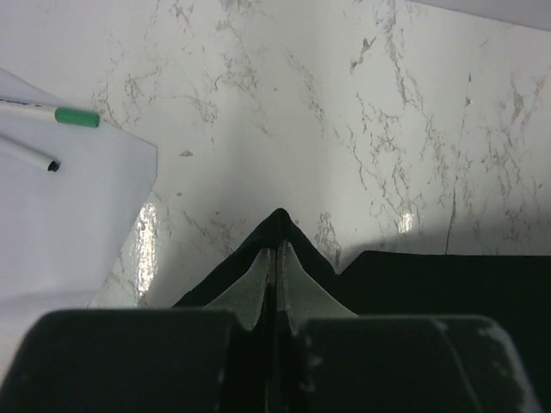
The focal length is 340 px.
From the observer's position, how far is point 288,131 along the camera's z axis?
0.328 meters

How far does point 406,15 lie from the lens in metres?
0.338

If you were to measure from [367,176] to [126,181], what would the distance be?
9.28 inches

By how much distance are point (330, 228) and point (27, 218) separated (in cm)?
27.8

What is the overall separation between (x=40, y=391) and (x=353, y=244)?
0.348m

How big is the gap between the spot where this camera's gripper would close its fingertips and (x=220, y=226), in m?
0.187

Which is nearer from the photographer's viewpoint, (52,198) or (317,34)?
(52,198)

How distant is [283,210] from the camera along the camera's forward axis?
13.13 inches

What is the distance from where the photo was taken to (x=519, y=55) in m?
0.374

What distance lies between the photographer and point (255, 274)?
0.102 m

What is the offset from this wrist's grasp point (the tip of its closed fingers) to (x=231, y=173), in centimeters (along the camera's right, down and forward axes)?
(-4.5, -5.1, 17.3)

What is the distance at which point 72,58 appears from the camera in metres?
0.278

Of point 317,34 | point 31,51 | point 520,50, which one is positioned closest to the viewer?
point 31,51

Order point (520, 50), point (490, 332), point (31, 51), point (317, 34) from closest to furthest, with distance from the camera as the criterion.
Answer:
1. point (490, 332)
2. point (31, 51)
3. point (317, 34)
4. point (520, 50)

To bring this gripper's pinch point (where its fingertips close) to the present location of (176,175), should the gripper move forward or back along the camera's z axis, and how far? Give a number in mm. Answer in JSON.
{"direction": "forward", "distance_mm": 161}

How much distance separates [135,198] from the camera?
1.002 ft

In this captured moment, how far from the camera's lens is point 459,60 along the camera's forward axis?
1.175 feet

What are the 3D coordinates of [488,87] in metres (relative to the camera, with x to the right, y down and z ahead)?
(0.232, -0.134, 0.371)

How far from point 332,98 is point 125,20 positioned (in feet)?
0.646

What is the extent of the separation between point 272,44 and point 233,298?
0.288 meters

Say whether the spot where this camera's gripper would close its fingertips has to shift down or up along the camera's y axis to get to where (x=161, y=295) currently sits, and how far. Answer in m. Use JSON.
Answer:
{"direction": "down", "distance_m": 0.066}

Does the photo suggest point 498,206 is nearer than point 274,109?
No

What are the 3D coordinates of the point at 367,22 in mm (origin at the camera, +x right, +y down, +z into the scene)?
(86, -182, 329)

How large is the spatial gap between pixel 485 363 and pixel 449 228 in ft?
1.307

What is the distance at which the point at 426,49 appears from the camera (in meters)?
0.348

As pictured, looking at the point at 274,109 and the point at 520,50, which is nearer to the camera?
the point at 274,109

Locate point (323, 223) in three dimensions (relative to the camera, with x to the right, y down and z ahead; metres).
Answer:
(0.045, 0.016, 0.351)
